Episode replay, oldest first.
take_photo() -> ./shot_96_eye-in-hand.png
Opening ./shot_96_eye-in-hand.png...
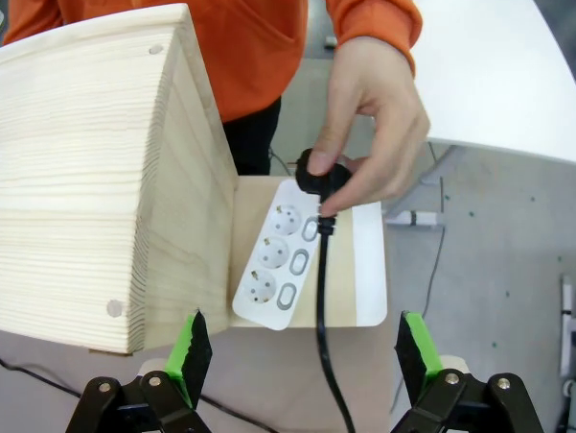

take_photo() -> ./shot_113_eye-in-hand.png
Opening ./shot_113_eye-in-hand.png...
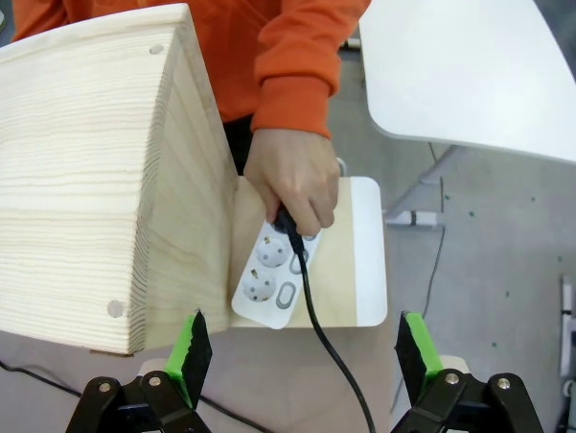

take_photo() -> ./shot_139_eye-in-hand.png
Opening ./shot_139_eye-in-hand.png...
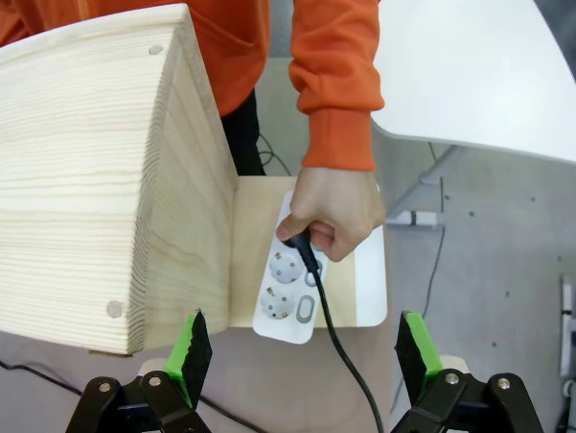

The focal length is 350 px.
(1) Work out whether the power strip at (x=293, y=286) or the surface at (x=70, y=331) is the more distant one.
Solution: the power strip at (x=293, y=286)
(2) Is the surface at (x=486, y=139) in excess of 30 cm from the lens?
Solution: yes
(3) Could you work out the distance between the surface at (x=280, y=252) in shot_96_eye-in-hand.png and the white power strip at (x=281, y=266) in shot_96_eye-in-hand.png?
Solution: 1.6 cm
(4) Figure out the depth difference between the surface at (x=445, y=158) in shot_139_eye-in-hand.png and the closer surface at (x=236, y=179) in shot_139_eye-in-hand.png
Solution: 38.3 cm
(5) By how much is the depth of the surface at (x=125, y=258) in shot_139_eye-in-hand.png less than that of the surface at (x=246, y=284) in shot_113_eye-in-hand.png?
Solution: 25.0 cm
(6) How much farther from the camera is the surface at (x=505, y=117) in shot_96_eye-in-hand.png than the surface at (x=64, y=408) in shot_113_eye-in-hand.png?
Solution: 16.7 cm
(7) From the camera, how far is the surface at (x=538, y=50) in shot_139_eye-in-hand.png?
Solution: 64.3 cm
